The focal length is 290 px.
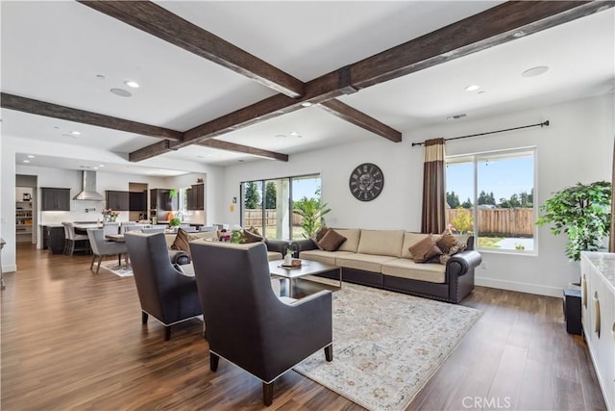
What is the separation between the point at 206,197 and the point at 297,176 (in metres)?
3.56

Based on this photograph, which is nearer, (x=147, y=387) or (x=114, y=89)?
(x=147, y=387)

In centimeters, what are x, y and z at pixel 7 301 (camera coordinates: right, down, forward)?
(-418, 134, 402)

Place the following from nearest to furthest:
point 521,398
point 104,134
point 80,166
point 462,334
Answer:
1. point 521,398
2. point 462,334
3. point 104,134
4. point 80,166

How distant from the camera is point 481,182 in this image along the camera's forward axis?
16.4ft

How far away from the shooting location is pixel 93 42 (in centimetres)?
260

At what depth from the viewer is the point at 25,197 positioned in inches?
421

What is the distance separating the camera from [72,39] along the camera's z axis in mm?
2553

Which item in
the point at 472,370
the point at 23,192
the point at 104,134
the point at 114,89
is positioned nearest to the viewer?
the point at 472,370

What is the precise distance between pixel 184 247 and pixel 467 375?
415 cm

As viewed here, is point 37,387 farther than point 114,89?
No

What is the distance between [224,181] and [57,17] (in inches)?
307

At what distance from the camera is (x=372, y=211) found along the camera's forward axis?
617 centimetres

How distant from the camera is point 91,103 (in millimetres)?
4117

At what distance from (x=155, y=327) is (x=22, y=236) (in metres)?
11.6

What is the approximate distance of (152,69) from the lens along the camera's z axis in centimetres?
312

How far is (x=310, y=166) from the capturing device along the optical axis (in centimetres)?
739

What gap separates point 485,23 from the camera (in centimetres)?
223

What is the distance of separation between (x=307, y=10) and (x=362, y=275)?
3846 mm

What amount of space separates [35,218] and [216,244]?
12201mm

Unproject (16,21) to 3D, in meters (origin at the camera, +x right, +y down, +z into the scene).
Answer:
(-2.31, -1.46, 2.30)

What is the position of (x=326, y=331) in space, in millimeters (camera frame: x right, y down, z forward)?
(152, 1024, 2350)

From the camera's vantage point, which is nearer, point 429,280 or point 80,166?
point 429,280
